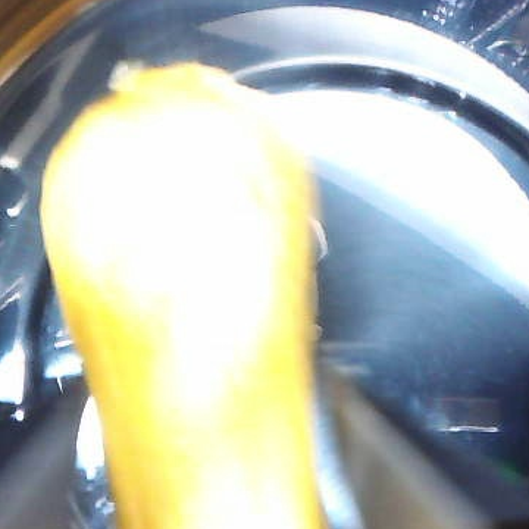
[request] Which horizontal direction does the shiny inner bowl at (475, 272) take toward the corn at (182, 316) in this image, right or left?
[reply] Left
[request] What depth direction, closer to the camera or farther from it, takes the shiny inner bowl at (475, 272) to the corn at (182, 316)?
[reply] Closer
